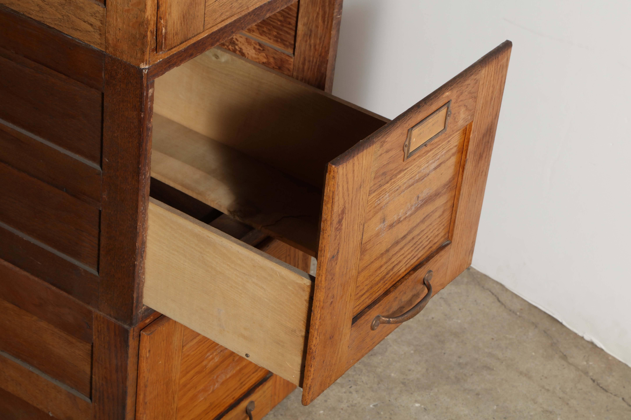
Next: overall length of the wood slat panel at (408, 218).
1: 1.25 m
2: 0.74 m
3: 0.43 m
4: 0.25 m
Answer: 4
